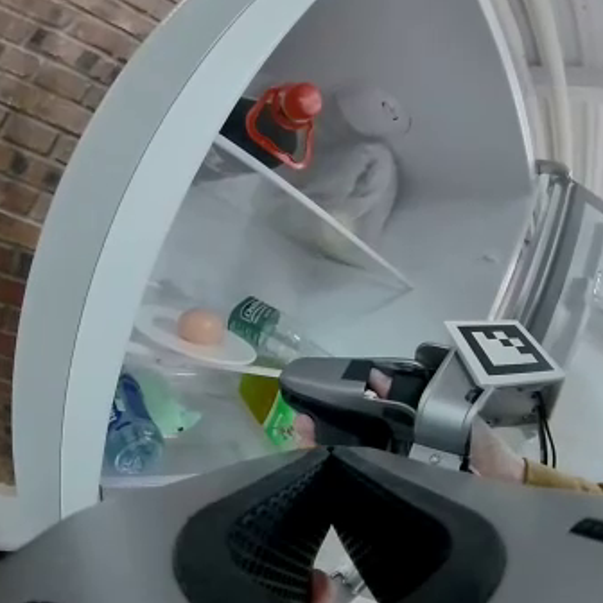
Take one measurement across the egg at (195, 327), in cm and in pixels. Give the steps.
True size ≈ 5.0 cm
Opposite edges: (178, 327), (223, 327)
Size in pixels = 223 - 178 = 45 px
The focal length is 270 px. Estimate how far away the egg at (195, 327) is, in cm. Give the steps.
Distance from the camera = focal length × true size / size in pixels = 270 × 5.0 / 45 = 30.0 cm
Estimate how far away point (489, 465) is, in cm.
13.0
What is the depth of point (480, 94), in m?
0.25
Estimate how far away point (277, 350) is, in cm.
38.4
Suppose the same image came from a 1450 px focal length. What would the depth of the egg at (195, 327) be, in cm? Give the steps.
Distance from the camera = focal length × true size / size in pixels = 1450 × 5.0 / 45 = 161.1 cm
